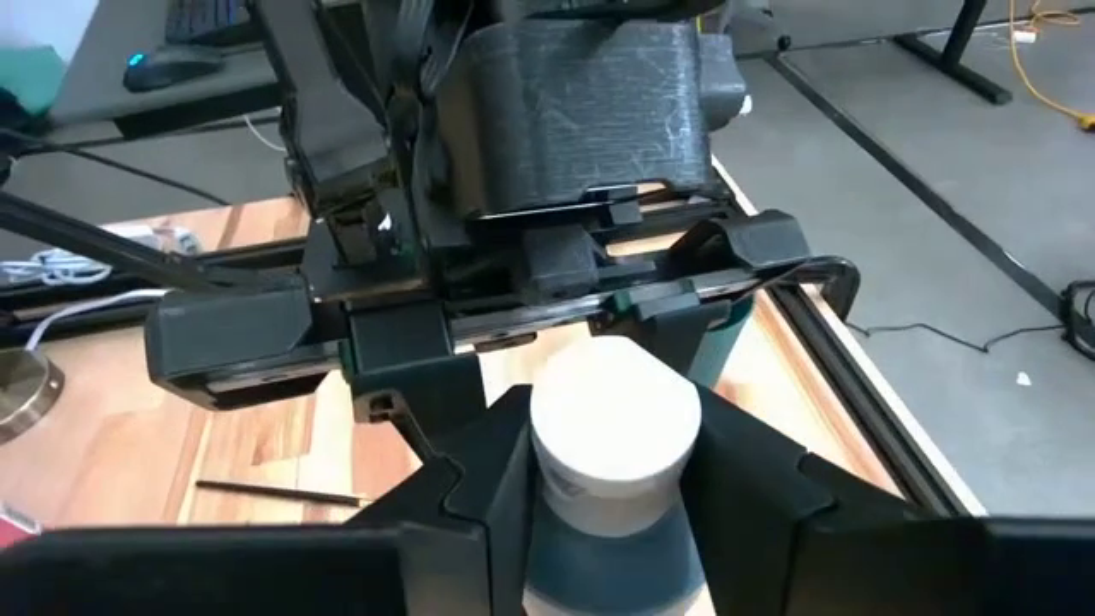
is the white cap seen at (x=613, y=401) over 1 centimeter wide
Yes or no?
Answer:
yes
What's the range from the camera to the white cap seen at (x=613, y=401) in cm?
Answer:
8.7
